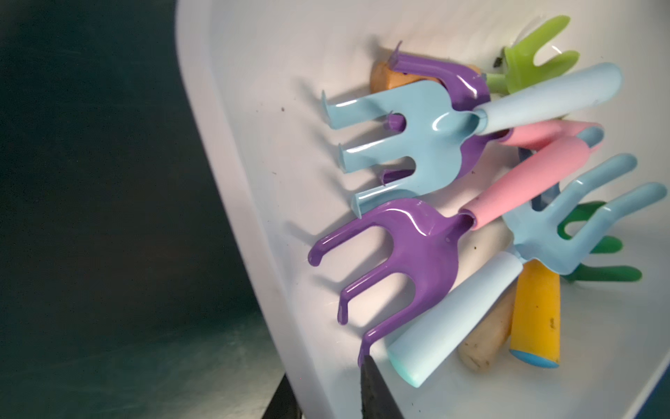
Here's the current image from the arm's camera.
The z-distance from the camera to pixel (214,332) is 12 centimeters.
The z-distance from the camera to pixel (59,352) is 10 centimeters.
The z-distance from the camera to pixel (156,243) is 11 centimeters.
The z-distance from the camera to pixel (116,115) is 11 centimeters.
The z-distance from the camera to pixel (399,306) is 15 centimeters.
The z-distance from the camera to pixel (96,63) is 11 centimeters.
